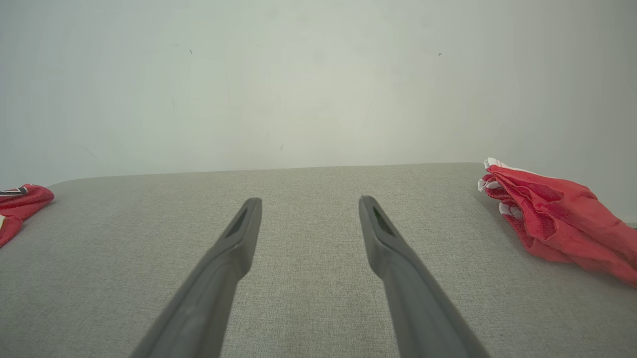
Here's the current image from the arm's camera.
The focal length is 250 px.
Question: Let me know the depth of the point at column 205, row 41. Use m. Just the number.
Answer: 0.547

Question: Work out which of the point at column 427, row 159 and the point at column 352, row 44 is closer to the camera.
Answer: point at column 352, row 44

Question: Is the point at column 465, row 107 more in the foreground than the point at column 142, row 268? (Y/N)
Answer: N

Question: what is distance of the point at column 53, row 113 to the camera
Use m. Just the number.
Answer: 0.646

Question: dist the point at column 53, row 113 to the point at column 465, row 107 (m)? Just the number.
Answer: 1.107

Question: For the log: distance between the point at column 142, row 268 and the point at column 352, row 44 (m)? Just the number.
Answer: 0.563

